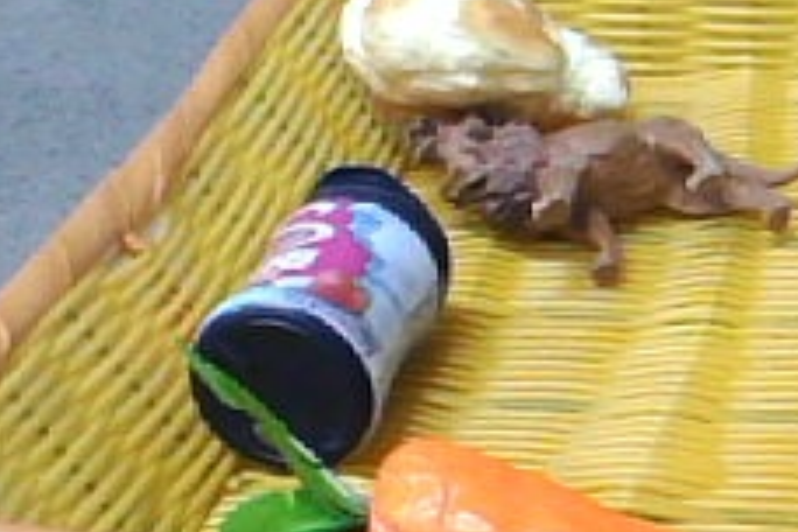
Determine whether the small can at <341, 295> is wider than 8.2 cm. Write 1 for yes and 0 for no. 0
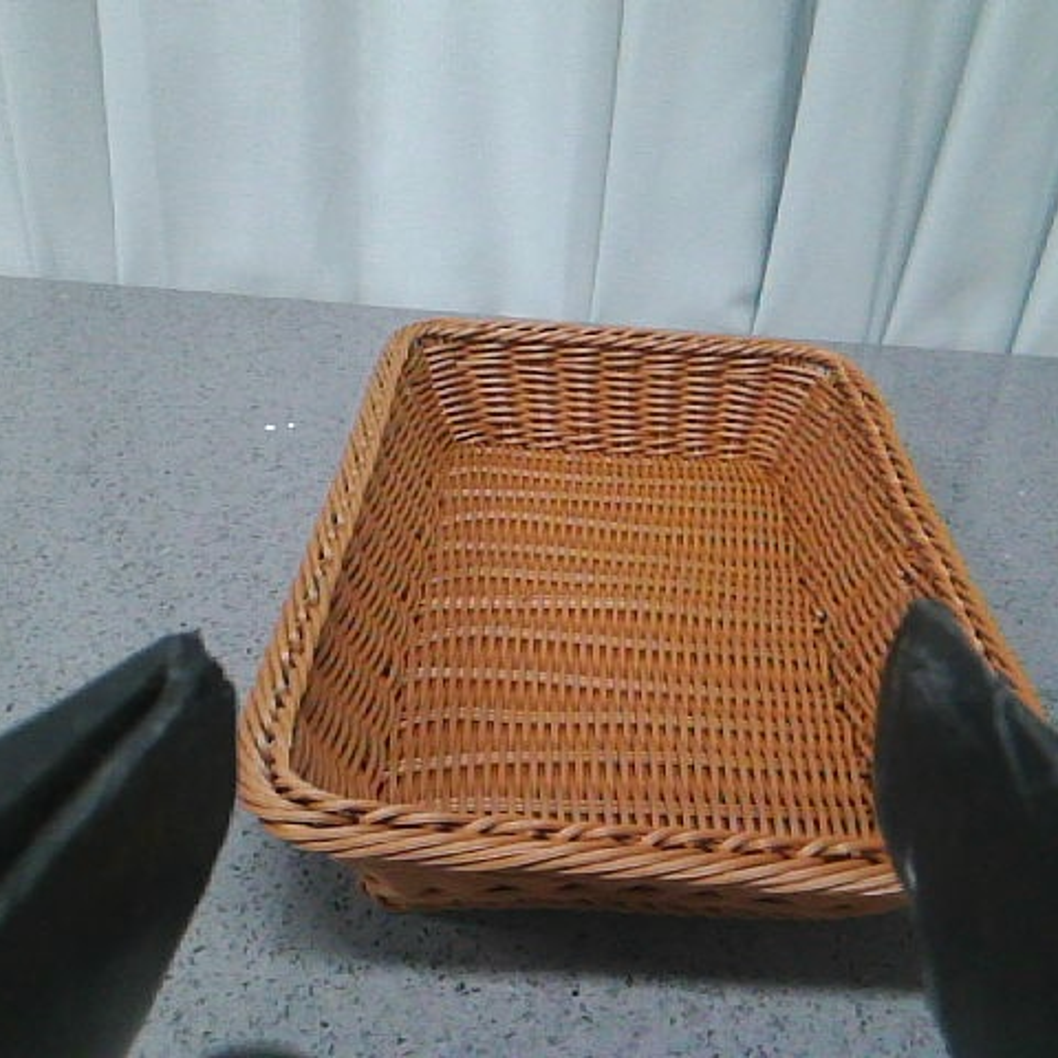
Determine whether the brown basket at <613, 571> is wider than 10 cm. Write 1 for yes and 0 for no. 1
